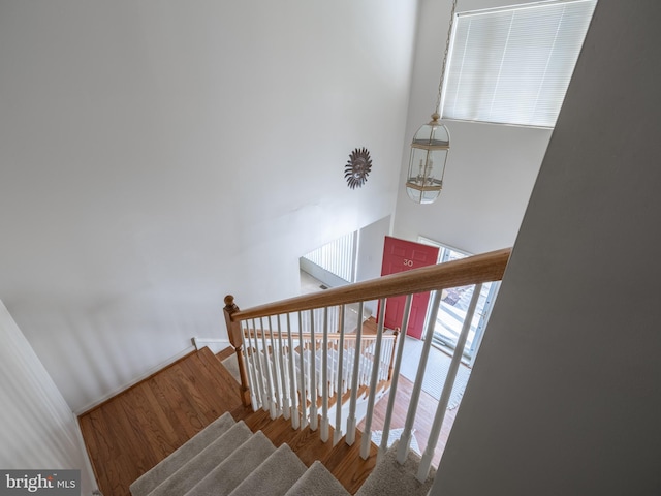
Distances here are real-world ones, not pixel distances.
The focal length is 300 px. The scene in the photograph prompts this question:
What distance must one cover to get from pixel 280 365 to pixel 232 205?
175 cm

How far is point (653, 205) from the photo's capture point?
329 millimetres

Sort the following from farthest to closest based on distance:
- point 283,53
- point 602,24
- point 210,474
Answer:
point 283,53 > point 210,474 > point 602,24

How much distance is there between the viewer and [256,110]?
9.04 feet

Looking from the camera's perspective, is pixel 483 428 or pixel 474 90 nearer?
pixel 483 428

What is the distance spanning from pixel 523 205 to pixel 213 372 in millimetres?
4017

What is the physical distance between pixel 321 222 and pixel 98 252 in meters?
2.36

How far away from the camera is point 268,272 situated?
3.50 metres

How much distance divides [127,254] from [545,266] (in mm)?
2659

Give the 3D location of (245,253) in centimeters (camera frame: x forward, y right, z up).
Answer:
(316, -89, -6)

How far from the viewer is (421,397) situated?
13.0 feet

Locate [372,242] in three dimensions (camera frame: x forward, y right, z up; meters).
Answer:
(5.57, 0.77, 0.10)

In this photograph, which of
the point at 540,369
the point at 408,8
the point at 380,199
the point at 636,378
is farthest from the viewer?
the point at 380,199

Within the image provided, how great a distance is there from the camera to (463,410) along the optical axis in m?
0.65

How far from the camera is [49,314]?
6.84 feet

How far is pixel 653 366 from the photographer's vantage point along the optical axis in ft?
1.23

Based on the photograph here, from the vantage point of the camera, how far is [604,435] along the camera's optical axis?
17.4 inches

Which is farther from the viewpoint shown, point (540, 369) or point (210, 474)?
point (210, 474)

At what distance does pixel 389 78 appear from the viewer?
3.96 m

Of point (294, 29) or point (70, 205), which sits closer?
point (70, 205)

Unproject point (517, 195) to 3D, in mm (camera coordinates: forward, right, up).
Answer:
(3828, 2379, 662)

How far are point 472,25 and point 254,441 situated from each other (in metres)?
4.84

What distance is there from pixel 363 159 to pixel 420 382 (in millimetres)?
3528
